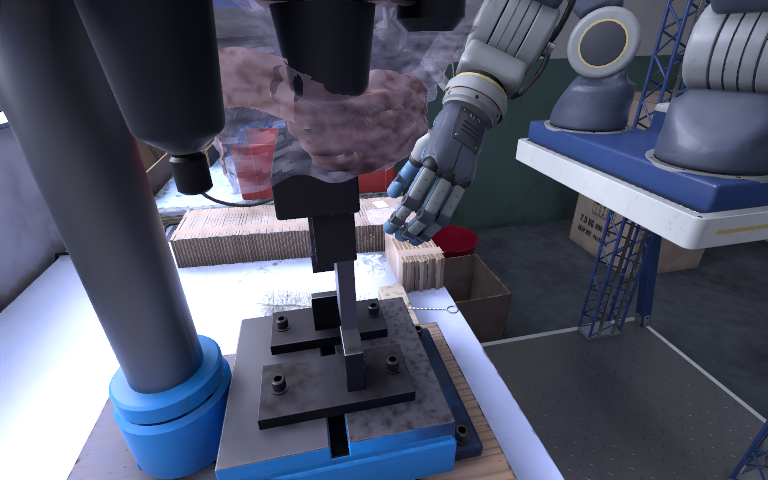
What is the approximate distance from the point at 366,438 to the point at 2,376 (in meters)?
0.423

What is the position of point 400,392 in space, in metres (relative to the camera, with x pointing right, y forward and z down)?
(0.012, 0.270, 0.107)

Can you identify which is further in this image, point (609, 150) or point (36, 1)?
point (609, 150)

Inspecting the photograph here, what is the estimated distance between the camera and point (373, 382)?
0.911ft

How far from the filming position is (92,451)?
0.304 metres

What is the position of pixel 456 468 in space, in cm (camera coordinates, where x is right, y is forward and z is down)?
(5.4, 28.7, 17.0)

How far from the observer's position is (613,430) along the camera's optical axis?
0.963 m

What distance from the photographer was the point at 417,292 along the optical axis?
528 millimetres

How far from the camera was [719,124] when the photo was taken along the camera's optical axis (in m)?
0.493

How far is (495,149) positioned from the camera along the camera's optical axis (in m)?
2.153

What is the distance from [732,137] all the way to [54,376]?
83.4 cm

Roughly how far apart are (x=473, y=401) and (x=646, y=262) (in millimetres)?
1109

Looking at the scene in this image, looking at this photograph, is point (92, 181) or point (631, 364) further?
point (631, 364)

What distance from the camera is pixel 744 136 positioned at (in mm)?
474

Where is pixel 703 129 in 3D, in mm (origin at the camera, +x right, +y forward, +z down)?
(419, 504, -145)

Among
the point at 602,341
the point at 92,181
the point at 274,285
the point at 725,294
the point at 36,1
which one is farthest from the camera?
the point at 725,294

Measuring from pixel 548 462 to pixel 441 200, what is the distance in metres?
0.235

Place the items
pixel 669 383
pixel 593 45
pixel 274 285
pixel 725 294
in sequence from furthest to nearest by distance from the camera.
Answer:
pixel 725 294, pixel 669 383, pixel 593 45, pixel 274 285

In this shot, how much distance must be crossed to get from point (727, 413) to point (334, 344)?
1.208m

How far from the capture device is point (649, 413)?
100.4 centimetres

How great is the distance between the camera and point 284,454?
241mm

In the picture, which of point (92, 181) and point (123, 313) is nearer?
point (92, 181)

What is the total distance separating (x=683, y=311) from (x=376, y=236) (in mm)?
1685
